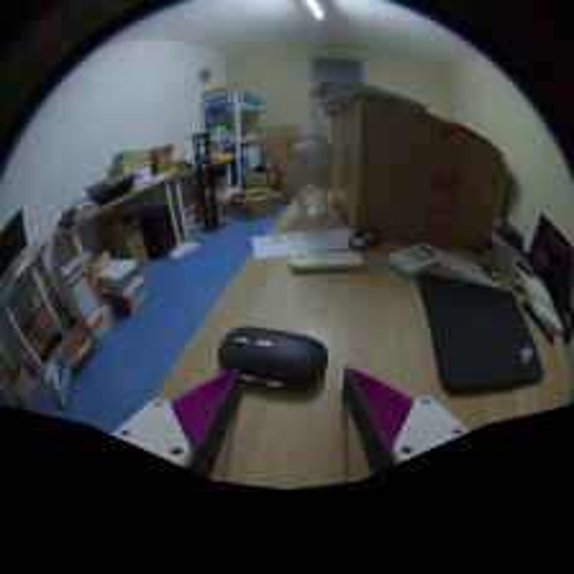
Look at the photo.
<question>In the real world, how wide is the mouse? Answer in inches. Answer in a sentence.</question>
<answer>The width across the mouse works out to 2 inches.</answer>
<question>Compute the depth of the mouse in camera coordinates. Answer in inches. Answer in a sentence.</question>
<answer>Measured from the camera, the mouse is 7 inches away.</answer>
